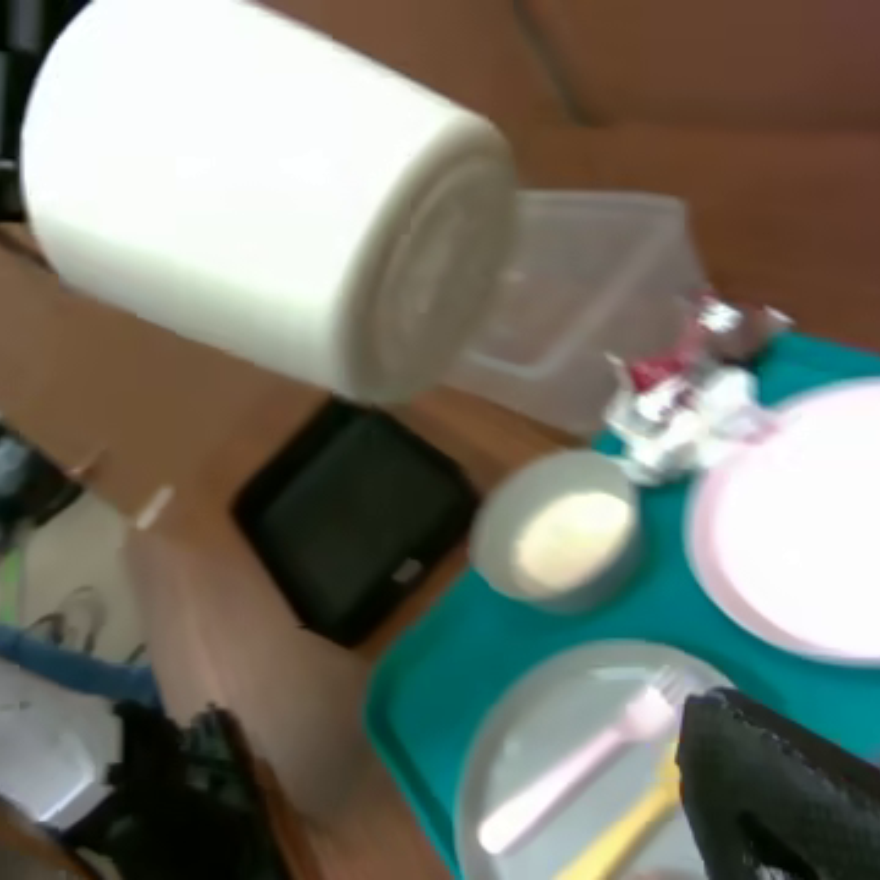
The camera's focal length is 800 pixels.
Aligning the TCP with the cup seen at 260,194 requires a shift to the left.
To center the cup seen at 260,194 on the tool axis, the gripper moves 1 cm left and 5 cm up.
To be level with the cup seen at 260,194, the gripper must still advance 6 cm.
